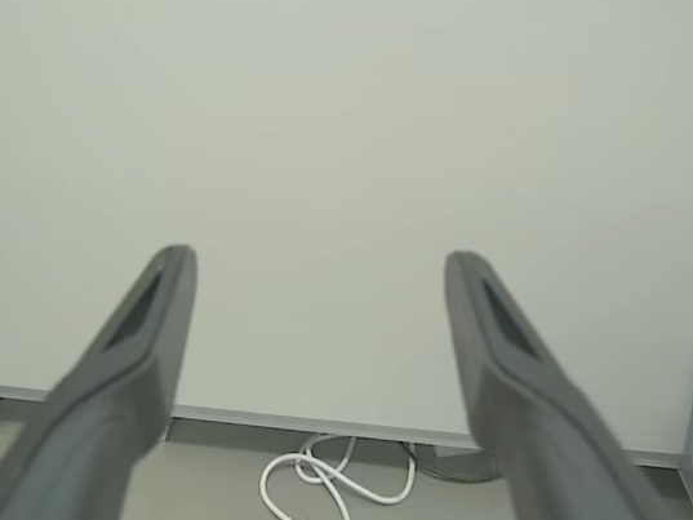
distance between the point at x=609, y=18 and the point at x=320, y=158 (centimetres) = 30
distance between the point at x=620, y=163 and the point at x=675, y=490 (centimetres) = 43
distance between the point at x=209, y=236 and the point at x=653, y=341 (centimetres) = 50
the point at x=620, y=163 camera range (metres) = 0.60
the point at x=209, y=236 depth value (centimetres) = 72
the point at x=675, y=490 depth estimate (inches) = 30
